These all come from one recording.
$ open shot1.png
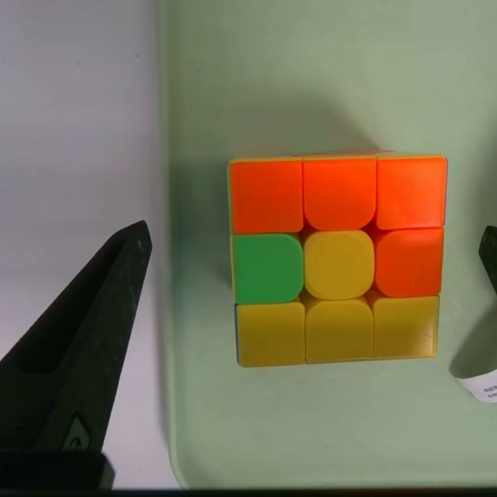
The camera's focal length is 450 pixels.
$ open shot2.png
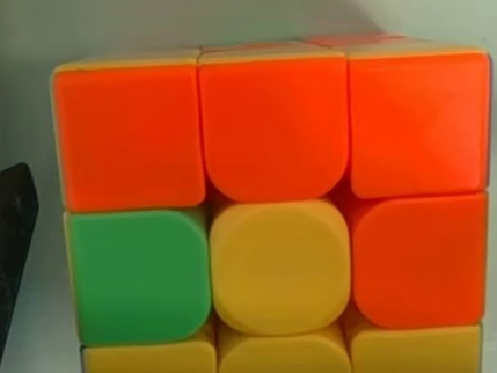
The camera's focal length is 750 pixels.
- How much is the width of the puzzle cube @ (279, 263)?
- 19 mm
